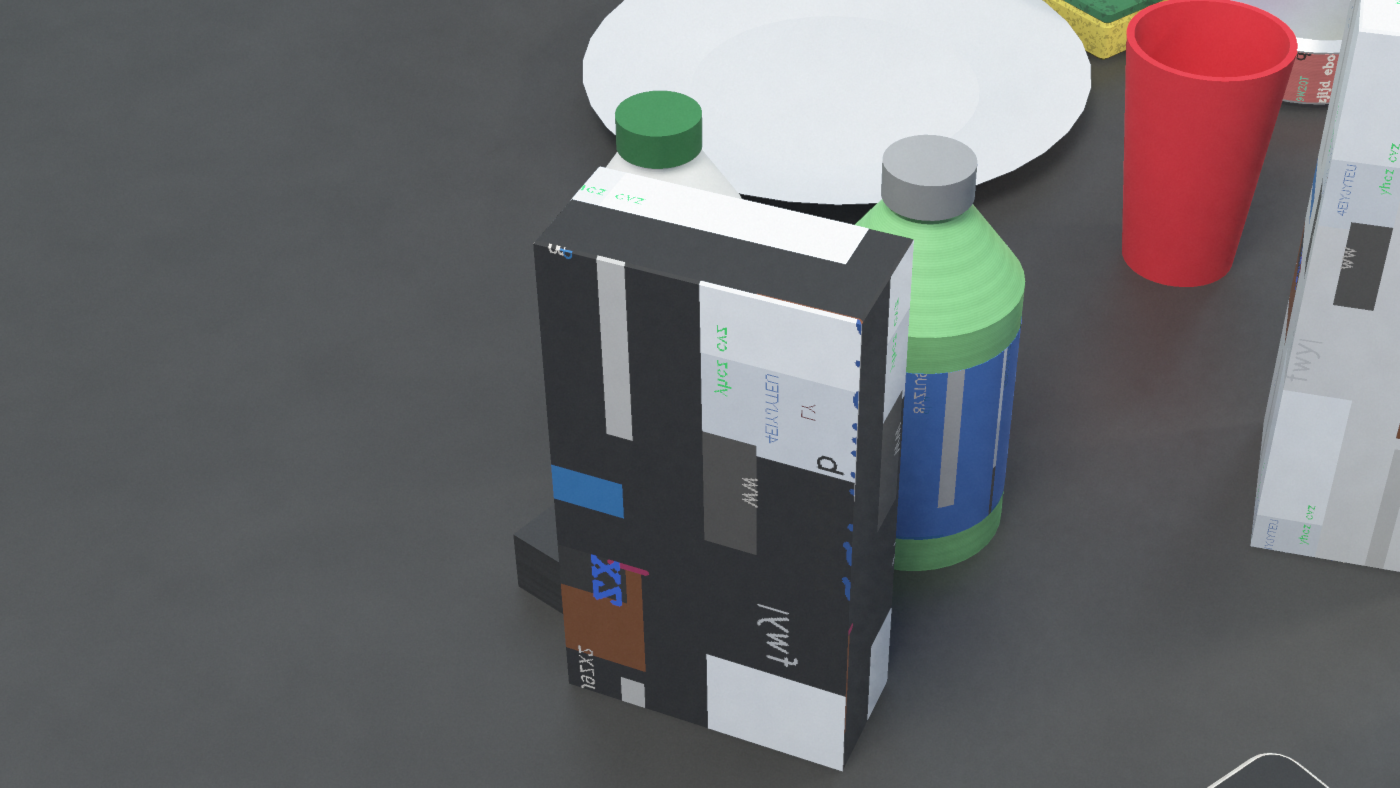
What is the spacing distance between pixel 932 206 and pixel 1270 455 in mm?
154

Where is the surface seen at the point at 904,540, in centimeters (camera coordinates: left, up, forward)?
(-7.1, -5.1, 71.3)

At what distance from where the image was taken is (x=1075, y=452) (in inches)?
30.29

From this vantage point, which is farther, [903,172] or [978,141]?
[978,141]

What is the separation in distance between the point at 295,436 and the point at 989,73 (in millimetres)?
383

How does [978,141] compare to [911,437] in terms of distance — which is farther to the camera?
[978,141]

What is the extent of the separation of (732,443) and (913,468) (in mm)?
124

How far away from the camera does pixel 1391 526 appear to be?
2.314ft

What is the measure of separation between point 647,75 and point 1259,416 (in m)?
0.338

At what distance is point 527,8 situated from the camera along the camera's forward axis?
1.039m

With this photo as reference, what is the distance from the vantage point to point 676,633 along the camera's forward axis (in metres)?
0.644

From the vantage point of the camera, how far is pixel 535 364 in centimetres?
81.5

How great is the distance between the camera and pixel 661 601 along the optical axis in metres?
0.638

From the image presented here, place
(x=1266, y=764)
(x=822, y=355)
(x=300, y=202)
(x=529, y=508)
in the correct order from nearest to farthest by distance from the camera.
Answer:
1. (x=822, y=355)
2. (x=1266, y=764)
3. (x=529, y=508)
4. (x=300, y=202)

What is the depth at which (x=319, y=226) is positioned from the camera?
2.927 feet

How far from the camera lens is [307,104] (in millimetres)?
970

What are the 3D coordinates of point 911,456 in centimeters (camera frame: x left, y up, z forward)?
(-7.1, -2.1, 68.8)
